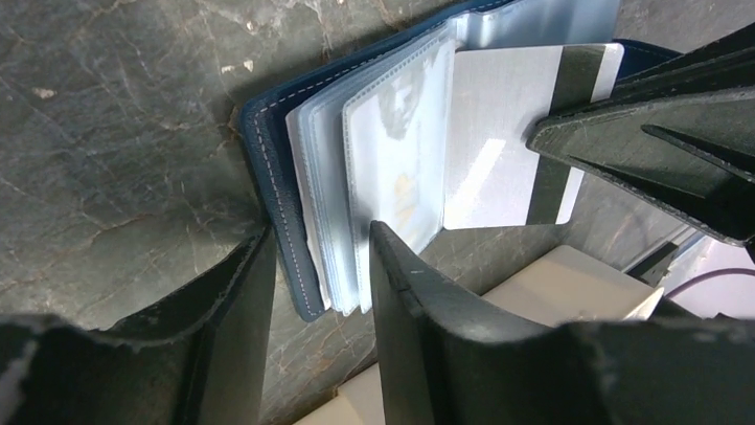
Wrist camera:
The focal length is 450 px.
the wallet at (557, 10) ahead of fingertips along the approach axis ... 7 cm
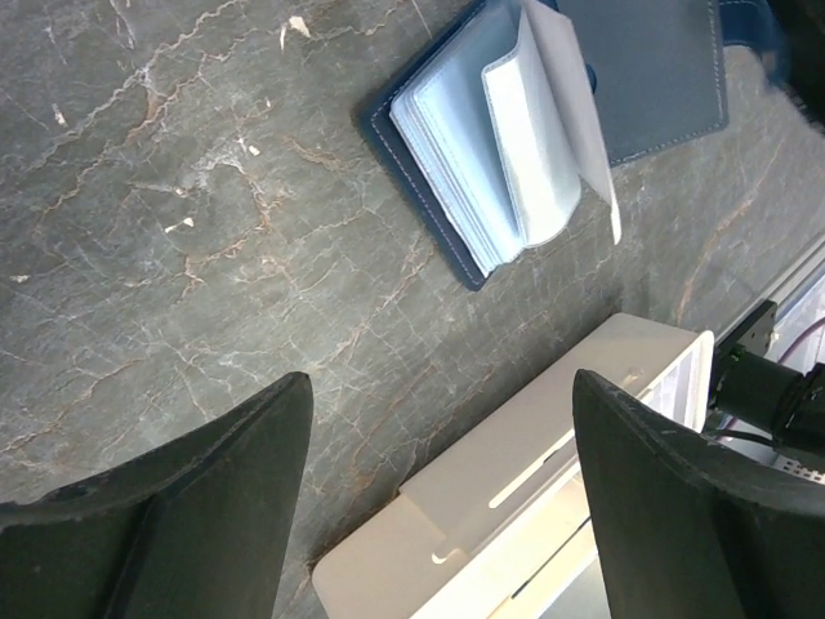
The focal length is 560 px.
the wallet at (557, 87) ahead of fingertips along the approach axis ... 12 cm
